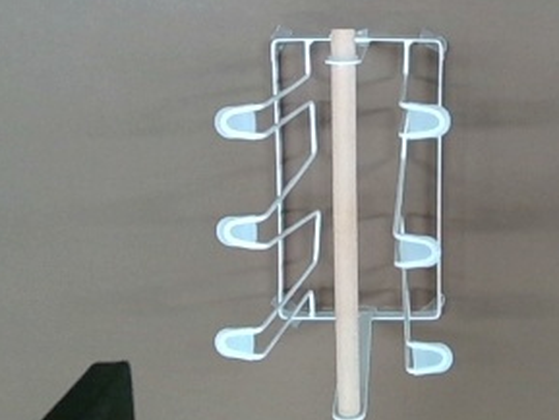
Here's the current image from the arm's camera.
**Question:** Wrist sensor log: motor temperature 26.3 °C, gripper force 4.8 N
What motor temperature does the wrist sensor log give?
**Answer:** 26.3 °C

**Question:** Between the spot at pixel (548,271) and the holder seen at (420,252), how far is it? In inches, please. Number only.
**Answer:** 8.1

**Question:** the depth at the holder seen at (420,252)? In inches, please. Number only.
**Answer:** 17.7

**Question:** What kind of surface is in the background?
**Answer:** A plain brown surface

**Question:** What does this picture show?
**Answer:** A white wire rack with rounded, pale-tipped arms and a wooden rod running down its middle, seen against a plain brown surface.

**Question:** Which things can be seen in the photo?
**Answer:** A white wire rack, a wooden rod, and a dark shape at the bottom edge

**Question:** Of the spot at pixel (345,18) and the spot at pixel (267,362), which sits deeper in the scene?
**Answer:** spot at pixel (267,362)

